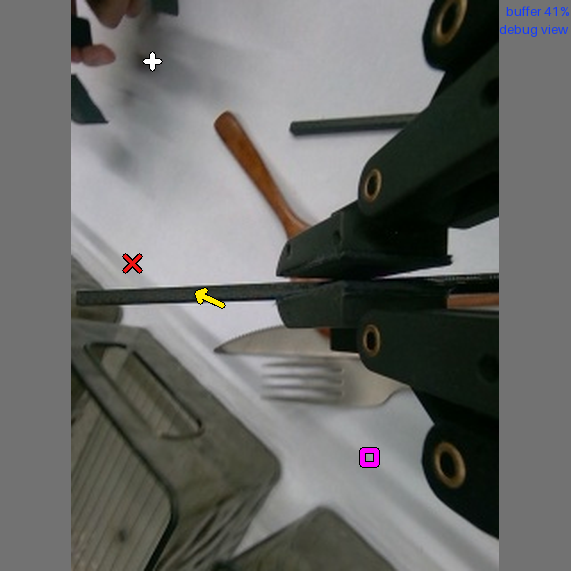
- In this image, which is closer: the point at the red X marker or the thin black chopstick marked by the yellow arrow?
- The thin black chopstick marked by the yellow arrow, I think.
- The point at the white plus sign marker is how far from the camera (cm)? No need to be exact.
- About 33 cm.
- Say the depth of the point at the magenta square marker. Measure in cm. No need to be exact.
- About 18 cm.
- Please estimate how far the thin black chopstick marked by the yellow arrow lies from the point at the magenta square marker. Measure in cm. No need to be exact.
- Approximately 12 cm.
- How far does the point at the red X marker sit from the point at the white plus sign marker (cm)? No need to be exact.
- Around 17 cm, point to point.
